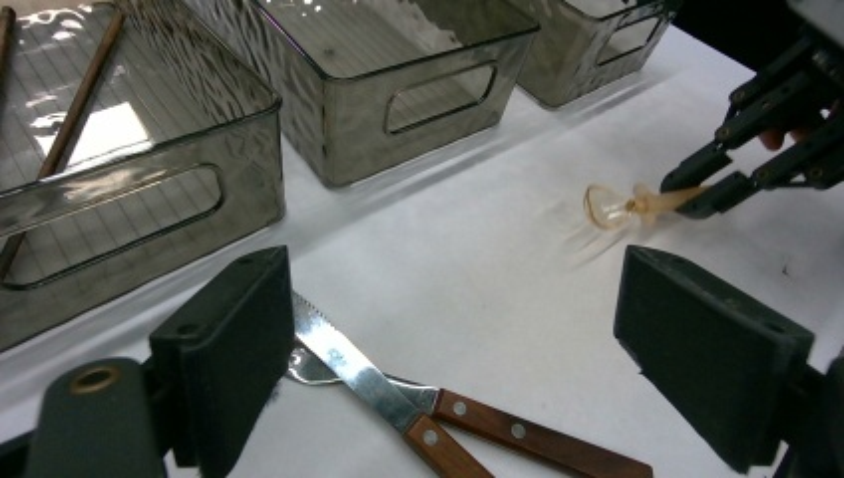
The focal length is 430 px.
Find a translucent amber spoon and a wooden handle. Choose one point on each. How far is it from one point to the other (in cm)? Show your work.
Translucent amber spoon: at (610, 208), depth ≈ 29.3 cm
Wooden handle: at (572, 455), depth ≈ 18.2 cm
Difference in the image plane ≈ 13.0 cm
Depth difference = 29.3 − 18.2 = 11.1 cm
Distance = √(difference in the image plane² + depth difference²) = √(13.0² + 11.1²) = 17.1 cm
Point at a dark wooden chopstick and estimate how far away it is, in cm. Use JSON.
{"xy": [56, 158], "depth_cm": 23.3}
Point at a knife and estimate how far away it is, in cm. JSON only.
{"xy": [446, 457], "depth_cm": 17.3}
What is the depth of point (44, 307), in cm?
17.1
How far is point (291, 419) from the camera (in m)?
0.181
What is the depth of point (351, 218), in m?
0.251
